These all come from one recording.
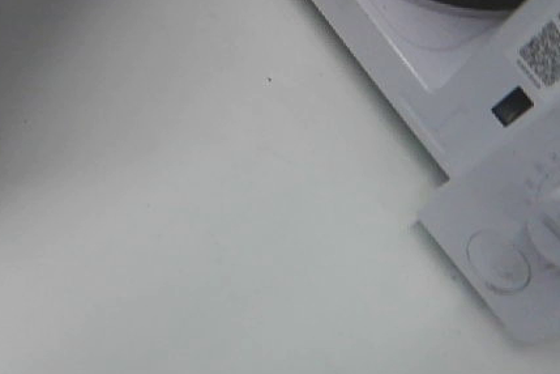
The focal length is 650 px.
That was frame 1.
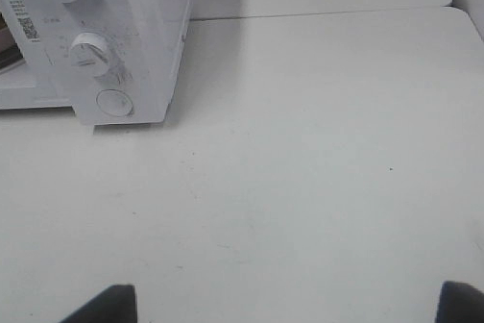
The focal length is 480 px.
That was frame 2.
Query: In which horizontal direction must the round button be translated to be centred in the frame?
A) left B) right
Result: B
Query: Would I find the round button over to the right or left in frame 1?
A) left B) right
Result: B
